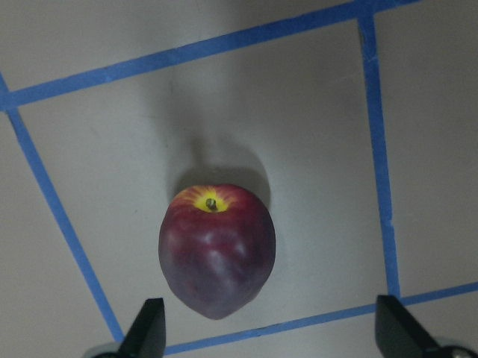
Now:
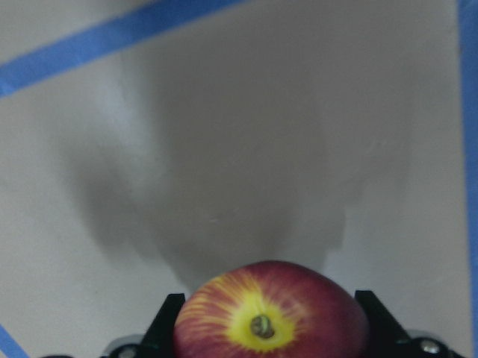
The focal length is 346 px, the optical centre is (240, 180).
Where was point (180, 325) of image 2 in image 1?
moved
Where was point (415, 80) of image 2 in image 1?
[400, 46]
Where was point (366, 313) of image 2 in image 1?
on the gripper
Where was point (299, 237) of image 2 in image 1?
[311, 163]
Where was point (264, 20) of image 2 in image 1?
out of view
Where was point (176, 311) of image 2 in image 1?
on the gripper
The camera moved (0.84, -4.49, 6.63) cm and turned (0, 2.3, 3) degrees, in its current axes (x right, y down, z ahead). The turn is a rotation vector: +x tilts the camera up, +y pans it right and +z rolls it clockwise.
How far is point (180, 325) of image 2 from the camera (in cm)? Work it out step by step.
Match in image 1: it moved, so can't triangulate
Depth: about 12.5 cm
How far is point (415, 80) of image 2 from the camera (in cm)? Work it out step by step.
Match in image 1: (400, 46)
Lens distortion: small
Corrected for the turn = (400, 46) rotated by (0, -2.3, -3) degrees = (376, 41)
Disparity in x = 376 - 415 = -39 px
Pixels from centre = 376 - 240 = 136 px
Depth = (focal length * move right - pixels from centre * move ahead) / disparity = (346 * 0.84 - 136 * 6.63) / (-39) = (290.64 - 901.68) / (-39) = -611.04 / (-39) = 15.7 cm
